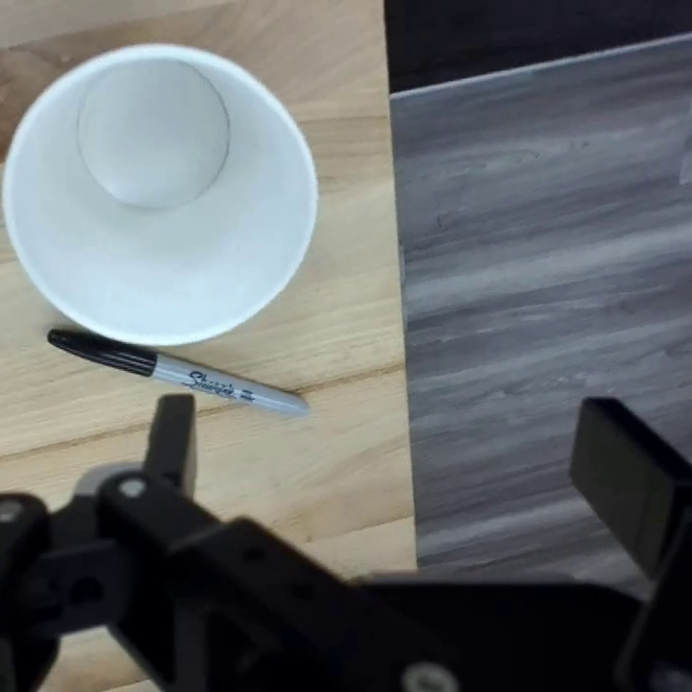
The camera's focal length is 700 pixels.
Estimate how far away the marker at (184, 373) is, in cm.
35.3
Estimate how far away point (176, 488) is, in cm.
12.3
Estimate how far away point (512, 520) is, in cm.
173.4
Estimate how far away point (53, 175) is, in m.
0.240
